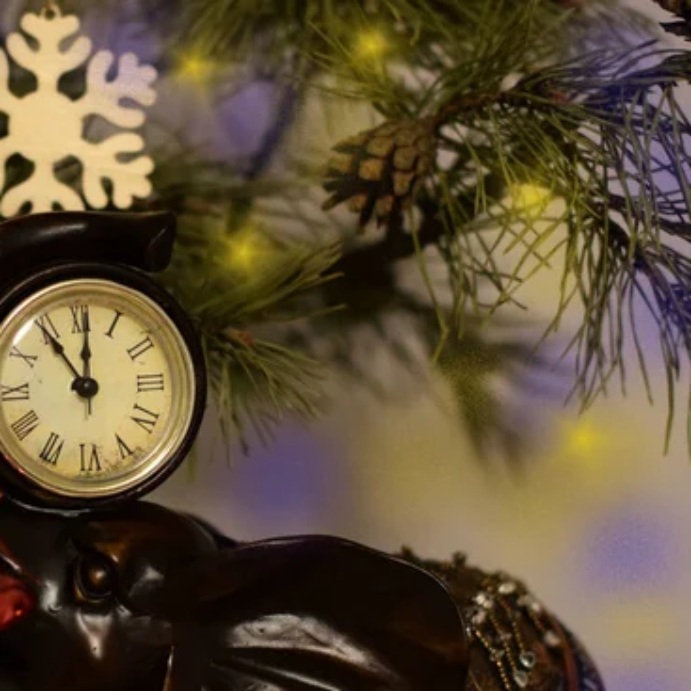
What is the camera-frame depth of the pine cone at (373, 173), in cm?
51.5
